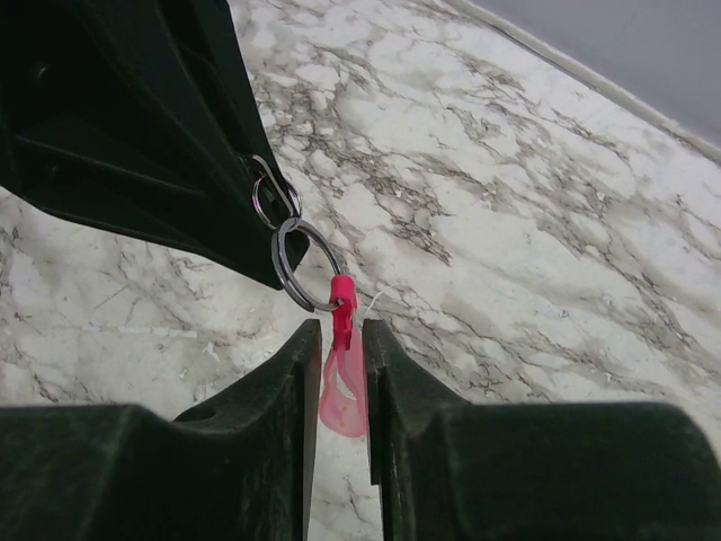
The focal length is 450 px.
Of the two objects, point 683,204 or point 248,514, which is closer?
point 248,514

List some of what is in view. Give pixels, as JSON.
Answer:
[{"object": "keyring", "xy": [340, 389]}]

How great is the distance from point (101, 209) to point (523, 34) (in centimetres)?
63.1

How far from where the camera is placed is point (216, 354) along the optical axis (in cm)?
33.7

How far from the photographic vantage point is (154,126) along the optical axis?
4.36 inches

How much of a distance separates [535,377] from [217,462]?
1.092 feet

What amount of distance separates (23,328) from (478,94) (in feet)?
1.660

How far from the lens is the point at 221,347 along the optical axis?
1.116ft

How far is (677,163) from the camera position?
473 mm

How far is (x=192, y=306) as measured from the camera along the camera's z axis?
14.08 inches

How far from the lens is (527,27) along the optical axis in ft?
1.973

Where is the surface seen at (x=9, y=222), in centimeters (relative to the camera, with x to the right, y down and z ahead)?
(-31.6, -4.5, 39.3)

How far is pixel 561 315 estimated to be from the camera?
36.9 cm

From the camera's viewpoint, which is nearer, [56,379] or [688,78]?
[56,379]

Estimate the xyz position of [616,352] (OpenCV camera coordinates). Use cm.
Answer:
(20.4, 6.4, 35.3)

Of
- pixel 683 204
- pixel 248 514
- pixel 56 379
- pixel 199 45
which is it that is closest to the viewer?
pixel 248 514

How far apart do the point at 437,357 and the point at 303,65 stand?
1.277ft

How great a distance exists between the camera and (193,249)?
0.446 feet
